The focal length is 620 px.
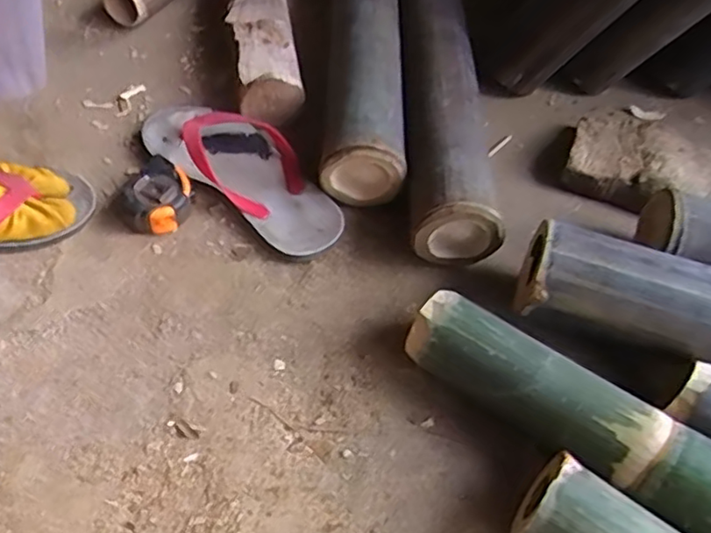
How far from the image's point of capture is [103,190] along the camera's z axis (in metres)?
0.58

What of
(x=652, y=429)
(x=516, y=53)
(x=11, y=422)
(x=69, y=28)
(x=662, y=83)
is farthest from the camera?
(x=516, y=53)

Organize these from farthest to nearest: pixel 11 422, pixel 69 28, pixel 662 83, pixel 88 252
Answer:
pixel 69 28, pixel 662 83, pixel 88 252, pixel 11 422

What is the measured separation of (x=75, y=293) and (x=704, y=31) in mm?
589

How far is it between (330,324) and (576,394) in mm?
193

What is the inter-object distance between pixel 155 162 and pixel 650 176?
1.462 ft

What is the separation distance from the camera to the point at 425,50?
652mm

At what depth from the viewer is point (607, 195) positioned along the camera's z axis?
0.59 meters

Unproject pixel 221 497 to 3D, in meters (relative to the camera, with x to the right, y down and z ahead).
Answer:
(-0.092, 0.157, 0.427)

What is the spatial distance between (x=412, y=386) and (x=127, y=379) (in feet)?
0.72

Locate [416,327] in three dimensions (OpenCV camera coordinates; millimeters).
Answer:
(44, 44, 463)

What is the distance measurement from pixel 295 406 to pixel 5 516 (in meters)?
0.20

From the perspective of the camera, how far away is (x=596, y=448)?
1.342 ft

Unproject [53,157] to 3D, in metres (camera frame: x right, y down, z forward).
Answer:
(-0.302, -0.109, 0.598)

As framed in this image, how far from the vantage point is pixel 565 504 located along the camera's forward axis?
1.243ft

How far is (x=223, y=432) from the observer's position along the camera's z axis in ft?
1.49

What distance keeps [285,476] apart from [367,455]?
6.0cm

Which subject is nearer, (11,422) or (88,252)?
(11,422)

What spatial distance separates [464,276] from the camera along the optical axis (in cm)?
55.2

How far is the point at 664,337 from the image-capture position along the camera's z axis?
0.46m

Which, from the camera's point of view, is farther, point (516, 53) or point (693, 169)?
point (516, 53)

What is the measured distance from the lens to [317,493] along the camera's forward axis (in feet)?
1.43
